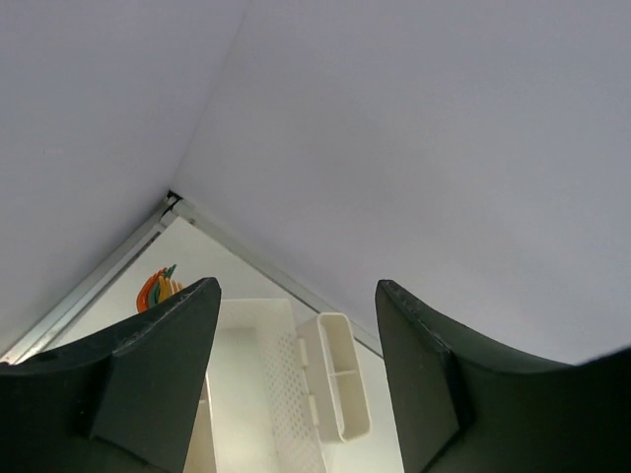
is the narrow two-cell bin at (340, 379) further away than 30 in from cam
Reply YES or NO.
NO
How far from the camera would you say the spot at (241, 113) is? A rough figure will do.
about 18 in
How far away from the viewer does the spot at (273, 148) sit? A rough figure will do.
about 18 in
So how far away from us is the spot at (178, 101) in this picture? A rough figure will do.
about 15 in
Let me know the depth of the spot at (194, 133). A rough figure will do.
about 19 in
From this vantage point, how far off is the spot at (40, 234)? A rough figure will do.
about 12 in
